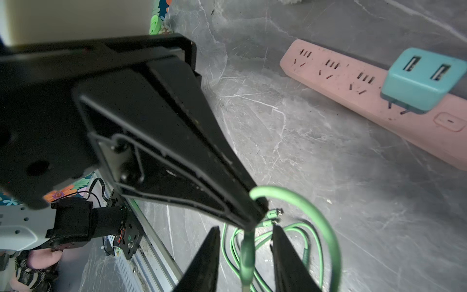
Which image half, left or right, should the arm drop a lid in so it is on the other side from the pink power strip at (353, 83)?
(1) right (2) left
2
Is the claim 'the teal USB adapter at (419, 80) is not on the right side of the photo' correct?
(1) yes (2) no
2
